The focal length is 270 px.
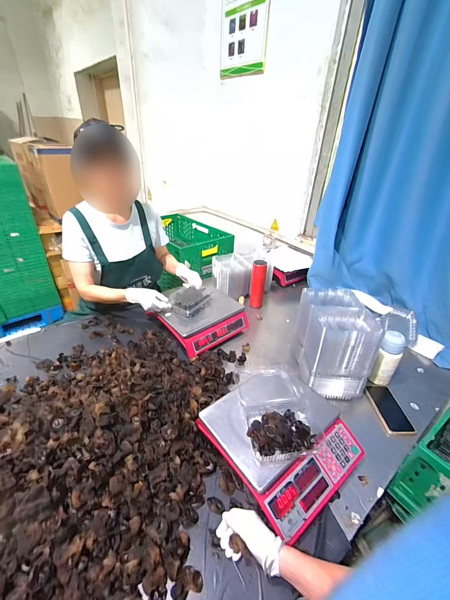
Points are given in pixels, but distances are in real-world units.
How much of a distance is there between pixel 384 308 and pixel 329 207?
21.04 inches

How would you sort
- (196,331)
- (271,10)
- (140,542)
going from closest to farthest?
(140,542) → (196,331) → (271,10)

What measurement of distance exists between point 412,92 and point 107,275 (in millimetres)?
1446

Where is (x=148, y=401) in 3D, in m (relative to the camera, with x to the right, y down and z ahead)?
(-0.204, 0.270, 0.713)

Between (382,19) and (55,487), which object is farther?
(382,19)

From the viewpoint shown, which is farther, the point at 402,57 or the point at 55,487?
the point at 402,57

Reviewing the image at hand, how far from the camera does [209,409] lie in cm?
68.2

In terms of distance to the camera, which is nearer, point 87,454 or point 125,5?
point 87,454

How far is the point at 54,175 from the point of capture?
2.116m

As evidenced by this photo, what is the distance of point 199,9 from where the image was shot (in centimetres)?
168.9

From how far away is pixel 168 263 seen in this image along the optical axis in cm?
128.8

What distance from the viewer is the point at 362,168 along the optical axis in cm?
124.0

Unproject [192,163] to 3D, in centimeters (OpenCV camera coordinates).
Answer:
(-24.3, -103.6, 203.2)

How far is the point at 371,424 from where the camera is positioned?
2.625 feet

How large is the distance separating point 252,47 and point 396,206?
4.315ft

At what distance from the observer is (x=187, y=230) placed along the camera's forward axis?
2.055 metres

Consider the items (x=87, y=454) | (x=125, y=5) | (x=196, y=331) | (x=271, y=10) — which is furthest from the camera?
(x=125, y=5)

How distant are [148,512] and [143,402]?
0.769 feet

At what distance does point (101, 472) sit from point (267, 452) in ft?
1.177

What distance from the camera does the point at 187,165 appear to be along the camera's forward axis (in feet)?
6.719

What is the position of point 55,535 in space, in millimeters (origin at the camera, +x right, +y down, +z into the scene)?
(-319, 445, 507)

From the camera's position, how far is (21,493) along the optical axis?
53.1 cm

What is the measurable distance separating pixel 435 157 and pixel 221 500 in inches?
56.79
